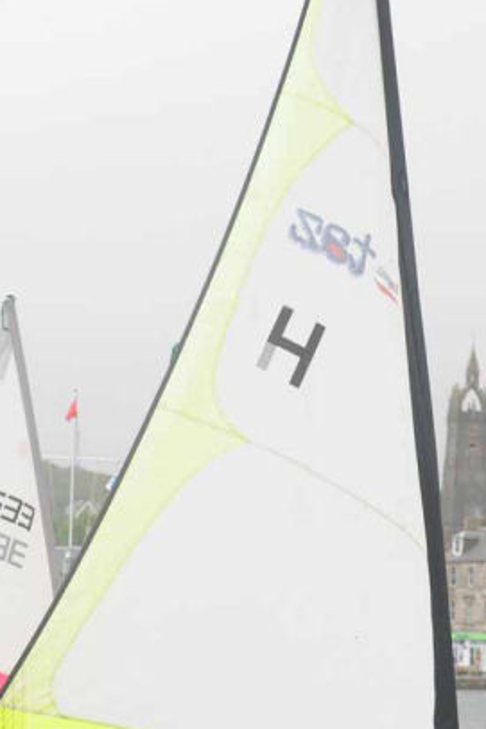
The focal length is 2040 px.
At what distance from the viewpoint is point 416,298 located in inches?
500

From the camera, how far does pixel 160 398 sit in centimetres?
1275

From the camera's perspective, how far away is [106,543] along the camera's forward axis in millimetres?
12707

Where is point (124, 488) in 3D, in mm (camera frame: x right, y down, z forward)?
(-738, 771, 12683)

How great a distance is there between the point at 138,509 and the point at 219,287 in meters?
1.49

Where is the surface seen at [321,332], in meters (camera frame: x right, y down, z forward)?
(0.49, -0.20, 12.82)

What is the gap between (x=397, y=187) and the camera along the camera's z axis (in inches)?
498

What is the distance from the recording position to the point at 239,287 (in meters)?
12.8

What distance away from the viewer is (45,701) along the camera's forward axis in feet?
40.8

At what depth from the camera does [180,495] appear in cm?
1277

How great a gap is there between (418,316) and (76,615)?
2824mm

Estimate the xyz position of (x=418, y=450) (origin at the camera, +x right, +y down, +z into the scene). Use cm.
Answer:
(108, 53, 1258)

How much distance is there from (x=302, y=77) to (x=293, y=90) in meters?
0.09

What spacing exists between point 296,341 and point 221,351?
481 mm

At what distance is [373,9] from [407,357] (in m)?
2.14

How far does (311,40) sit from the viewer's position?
1264cm

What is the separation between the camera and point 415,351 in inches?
495

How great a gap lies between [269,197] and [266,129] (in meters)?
0.42
